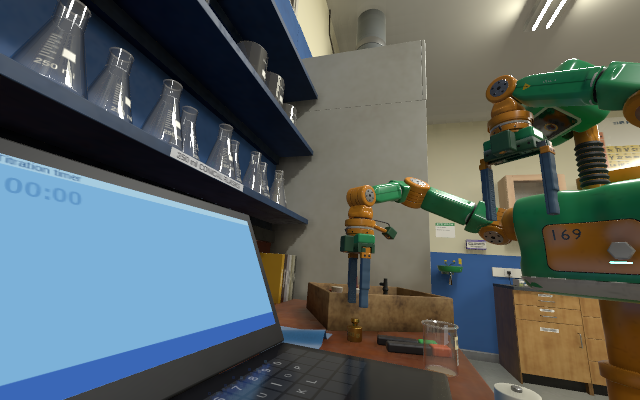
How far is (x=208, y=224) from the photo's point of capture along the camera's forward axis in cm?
39.3

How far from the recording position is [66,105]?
314 millimetres

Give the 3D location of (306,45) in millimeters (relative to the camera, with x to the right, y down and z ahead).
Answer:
(-88, -1009, 1734)

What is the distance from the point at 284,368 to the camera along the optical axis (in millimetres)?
324

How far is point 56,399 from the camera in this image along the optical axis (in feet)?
0.571

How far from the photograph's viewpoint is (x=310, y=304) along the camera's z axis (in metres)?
0.840

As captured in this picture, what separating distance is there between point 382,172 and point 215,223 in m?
0.864

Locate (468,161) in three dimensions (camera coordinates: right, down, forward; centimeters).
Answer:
(209.7, -54.4, 374.9)

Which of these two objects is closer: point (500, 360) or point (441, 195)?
point (441, 195)

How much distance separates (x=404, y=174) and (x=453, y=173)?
3.077 m

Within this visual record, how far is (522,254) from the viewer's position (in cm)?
57.0

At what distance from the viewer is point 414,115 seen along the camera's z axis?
116.5 centimetres

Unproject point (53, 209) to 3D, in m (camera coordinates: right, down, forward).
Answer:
(-0.223, 0.008, 0.222)

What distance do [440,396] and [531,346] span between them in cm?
325.4

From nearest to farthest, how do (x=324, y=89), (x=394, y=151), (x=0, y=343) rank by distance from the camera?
1. (x=0, y=343)
2. (x=394, y=151)
3. (x=324, y=89)

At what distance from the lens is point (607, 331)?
56.6cm

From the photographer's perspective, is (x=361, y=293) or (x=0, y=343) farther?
(x=361, y=293)

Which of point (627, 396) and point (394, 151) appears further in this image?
point (394, 151)

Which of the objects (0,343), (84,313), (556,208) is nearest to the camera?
(0,343)

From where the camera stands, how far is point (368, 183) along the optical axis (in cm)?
114.7

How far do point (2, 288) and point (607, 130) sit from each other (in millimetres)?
5109

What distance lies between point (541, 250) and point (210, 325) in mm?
619

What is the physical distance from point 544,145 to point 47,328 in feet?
2.060
